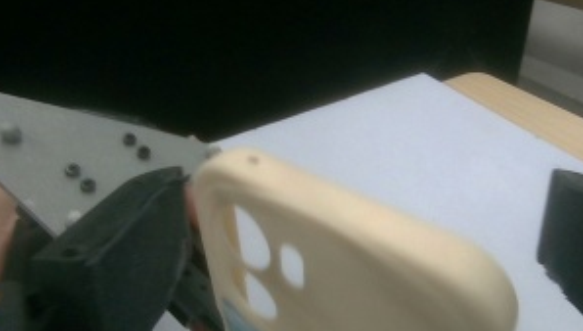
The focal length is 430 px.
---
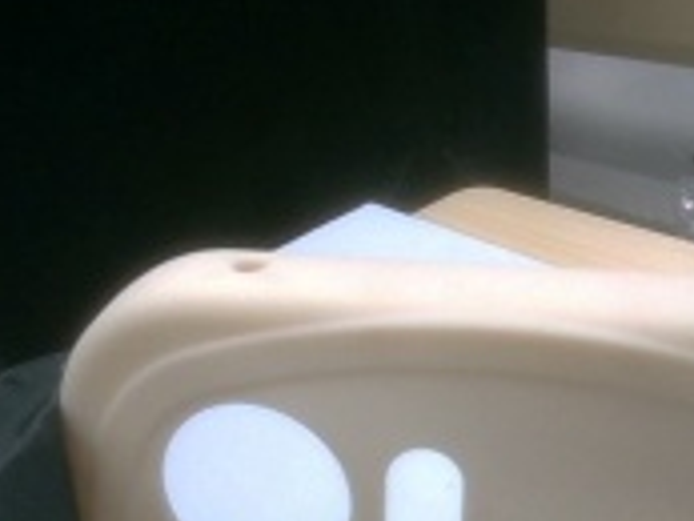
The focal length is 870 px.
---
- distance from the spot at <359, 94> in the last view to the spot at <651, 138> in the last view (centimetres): 113
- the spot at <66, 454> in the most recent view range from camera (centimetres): 8
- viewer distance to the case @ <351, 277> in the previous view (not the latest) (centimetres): 8
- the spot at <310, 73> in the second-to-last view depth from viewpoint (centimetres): 107
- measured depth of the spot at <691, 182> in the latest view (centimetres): 200
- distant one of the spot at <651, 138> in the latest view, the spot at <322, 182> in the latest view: spot at <651, 138> in the latest view
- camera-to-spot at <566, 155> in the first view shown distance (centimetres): 40
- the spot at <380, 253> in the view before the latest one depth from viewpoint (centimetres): 7
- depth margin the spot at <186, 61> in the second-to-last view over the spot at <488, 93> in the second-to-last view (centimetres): 32
